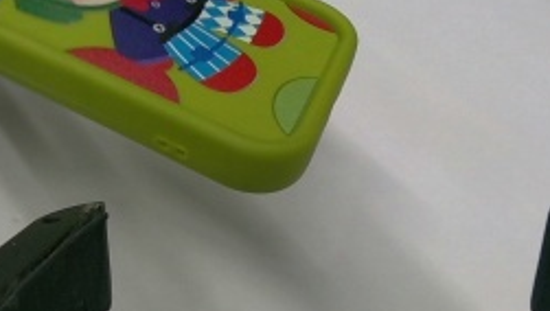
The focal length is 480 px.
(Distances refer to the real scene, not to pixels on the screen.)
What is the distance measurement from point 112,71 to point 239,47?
3.5cm

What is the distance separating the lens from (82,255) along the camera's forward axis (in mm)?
73

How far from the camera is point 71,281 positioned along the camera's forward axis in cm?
7.0

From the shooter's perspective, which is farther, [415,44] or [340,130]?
[415,44]

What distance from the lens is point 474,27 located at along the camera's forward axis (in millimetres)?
303

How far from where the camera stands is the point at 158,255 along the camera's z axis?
0.171m

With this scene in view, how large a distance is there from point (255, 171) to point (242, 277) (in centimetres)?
7.3

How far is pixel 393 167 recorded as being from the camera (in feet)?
0.705

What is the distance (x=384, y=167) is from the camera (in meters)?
0.214

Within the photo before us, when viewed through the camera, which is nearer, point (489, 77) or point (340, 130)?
point (340, 130)

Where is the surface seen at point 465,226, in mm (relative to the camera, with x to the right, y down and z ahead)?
(80, 30, 198)

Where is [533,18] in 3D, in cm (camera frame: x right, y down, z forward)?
(17.2, -9.1, 32.3)

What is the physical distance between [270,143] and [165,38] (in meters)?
0.042

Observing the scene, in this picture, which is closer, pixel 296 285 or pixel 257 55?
pixel 257 55

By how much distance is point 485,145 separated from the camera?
0.233m

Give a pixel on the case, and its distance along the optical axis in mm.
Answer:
(136, 33), 124 mm

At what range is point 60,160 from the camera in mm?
192

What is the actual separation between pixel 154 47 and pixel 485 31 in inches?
9.68
